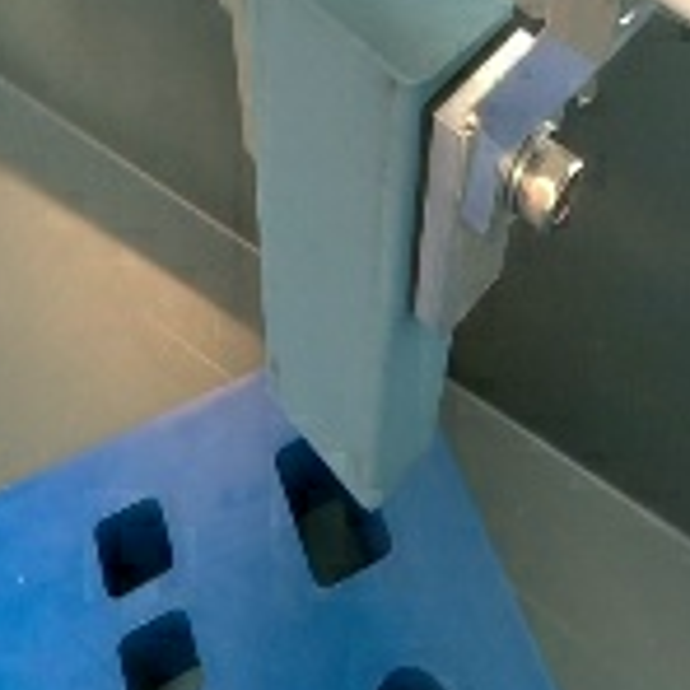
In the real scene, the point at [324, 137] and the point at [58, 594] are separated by 17 cm, point to point.
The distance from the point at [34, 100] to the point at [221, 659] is 29 cm.
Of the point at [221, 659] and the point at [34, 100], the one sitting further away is the point at [34, 100].
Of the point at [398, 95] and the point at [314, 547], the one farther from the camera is the point at [314, 547].
